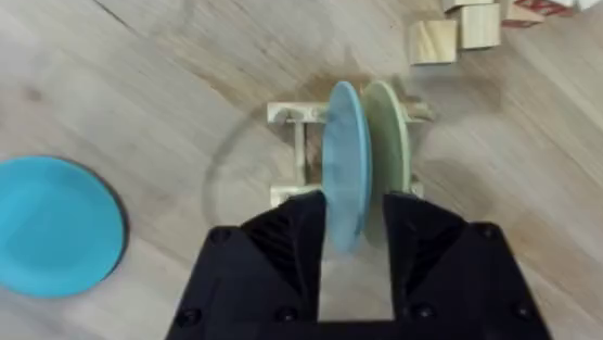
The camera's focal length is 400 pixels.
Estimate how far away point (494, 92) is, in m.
0.337
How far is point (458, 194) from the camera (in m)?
0.352
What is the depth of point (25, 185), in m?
0.302
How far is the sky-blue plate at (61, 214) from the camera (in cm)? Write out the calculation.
True span ≈ 11.1 cm
Opposite edges: (62, 160), (62, 296)
Span in pixels = 296 − 160 = 136 px
Distance from the camera = focal length × true span / span in pixels = 400 × 11.1 / 136 = 32.6 cm
